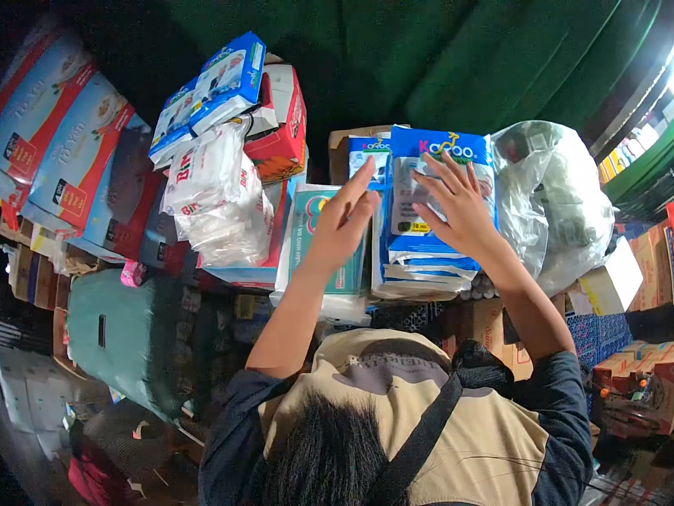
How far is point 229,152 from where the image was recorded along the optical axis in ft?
1.50

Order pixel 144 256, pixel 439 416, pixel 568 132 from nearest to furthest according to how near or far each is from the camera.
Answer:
1. pixel 439 416
2. pixel 568 132
3. pixel 144 256

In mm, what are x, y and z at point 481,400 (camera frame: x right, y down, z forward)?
(153, 164, 216)

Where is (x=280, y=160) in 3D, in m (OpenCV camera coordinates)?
(-0.152, -0.241, 0.637)

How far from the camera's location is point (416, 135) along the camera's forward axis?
37.2 centimetres

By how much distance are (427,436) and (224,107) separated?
65.4cm

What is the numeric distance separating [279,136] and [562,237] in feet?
2.52

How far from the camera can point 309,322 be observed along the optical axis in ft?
1.12

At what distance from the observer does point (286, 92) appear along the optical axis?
1.753 ft

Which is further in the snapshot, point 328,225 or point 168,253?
point 168,253

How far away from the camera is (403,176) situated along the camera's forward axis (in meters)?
0.38

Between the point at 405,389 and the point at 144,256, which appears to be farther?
the point at 144,256

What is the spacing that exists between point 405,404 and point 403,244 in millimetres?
236

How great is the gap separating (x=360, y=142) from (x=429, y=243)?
1.820 ft

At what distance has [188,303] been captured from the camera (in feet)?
2.98

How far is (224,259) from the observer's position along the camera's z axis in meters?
0.61

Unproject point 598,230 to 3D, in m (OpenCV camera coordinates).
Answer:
(0.686, -0.060, 0.413)

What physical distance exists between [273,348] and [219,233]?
0.30 m

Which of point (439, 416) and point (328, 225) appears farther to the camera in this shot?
point (328, 225)

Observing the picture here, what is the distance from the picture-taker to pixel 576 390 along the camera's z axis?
0.18 meters

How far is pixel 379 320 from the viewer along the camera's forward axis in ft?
4.41

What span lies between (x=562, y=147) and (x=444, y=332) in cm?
99.3

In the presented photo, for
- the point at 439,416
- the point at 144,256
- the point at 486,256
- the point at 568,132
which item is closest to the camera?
the point at 439,416
